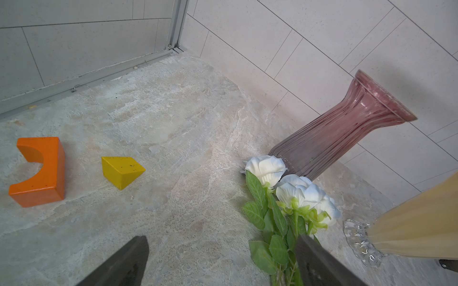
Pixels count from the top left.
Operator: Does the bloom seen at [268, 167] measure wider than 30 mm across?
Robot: yes
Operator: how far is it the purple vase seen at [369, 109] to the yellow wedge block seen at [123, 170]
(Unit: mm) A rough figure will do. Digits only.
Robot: 334
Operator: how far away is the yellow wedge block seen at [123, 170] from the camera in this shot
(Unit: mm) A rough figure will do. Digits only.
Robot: 181
